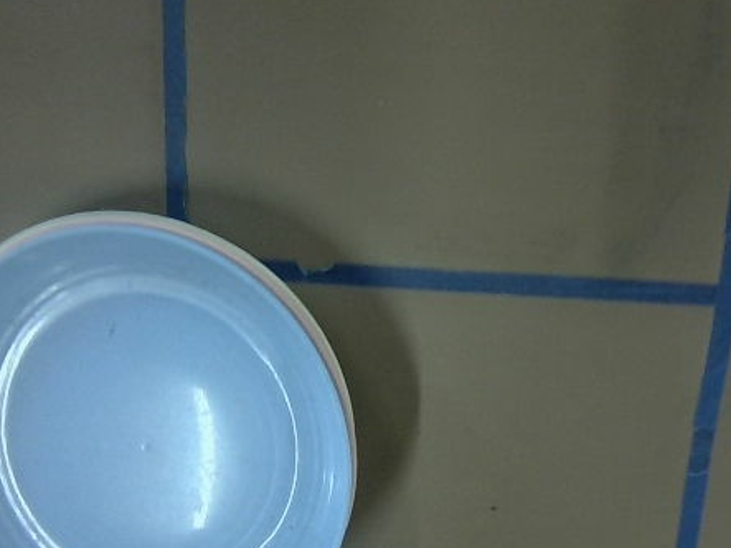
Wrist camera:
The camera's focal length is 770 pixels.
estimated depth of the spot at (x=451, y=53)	33 centimetres
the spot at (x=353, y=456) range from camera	33 centimetres
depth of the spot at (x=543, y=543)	36 centimetres
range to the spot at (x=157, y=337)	36 centimetres
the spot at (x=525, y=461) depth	36 centimetres
